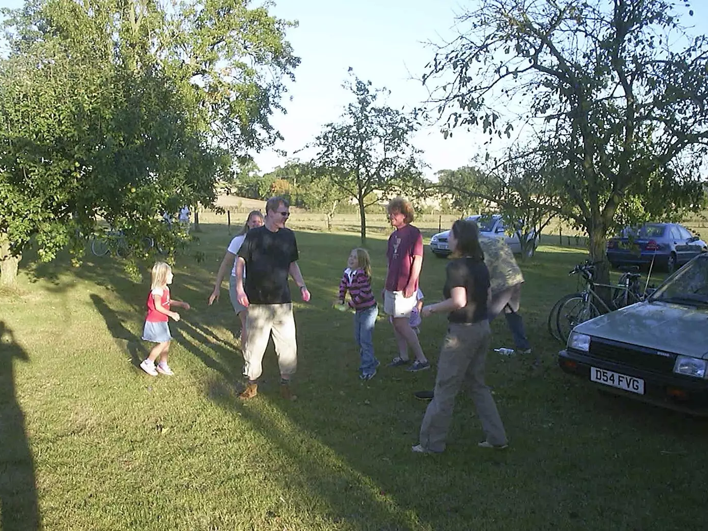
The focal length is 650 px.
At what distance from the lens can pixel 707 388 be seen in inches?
200

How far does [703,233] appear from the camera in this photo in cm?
4015

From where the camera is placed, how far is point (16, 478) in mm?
4321

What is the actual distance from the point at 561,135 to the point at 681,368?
408cm

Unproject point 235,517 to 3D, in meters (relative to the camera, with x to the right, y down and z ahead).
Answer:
(-0.71, 1.52, 3.88)

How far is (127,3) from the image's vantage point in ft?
67.3

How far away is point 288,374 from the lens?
614cm

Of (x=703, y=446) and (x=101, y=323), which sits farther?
(x=101, y=323)

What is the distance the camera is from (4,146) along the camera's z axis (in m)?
10.5

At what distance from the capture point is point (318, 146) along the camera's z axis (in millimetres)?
24564

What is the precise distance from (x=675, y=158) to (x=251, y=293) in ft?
18.5

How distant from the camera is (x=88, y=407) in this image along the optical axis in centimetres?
583

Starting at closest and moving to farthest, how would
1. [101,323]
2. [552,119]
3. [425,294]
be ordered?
1. [552,119]
2. [101,323]
3. [425,294]

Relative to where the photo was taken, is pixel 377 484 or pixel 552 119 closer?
pixel 377 484

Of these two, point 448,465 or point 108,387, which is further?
point 108,387

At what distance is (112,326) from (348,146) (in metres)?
15.6

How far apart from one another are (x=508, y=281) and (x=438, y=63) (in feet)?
10.0

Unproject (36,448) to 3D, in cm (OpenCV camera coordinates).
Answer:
(-242, 139, 485)

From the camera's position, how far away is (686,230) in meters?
22.3

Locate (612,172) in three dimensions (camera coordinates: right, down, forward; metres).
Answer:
(3.27, -1.18, 8.30)

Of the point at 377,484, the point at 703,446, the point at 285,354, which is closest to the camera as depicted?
the point at 377,484

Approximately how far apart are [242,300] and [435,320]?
17.7ft

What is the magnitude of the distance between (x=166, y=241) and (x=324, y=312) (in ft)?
10.7
